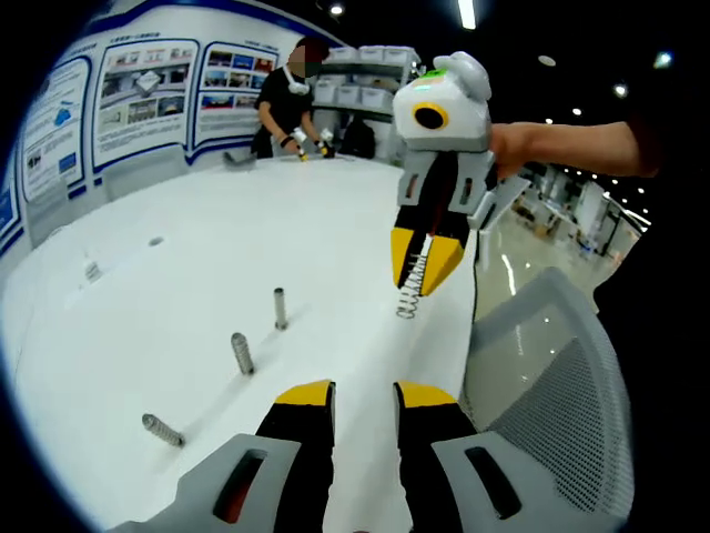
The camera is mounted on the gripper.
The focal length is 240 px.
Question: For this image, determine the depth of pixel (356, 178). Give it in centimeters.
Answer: 102.1 centimeters.

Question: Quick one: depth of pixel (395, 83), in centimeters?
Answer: 281.9 centimeters.

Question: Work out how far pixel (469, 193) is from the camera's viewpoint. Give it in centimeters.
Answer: 16.6 centimeters.

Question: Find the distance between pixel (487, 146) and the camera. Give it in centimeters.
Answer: 15.4 centimeters.

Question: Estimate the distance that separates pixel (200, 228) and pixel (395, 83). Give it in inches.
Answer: 151.5 inches.

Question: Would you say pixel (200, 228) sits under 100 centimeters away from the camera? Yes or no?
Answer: Yes.

